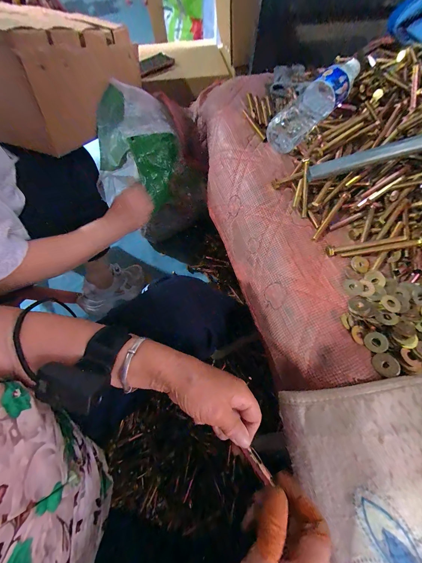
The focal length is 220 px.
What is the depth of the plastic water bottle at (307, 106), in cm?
41.5
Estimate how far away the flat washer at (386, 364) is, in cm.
26.9
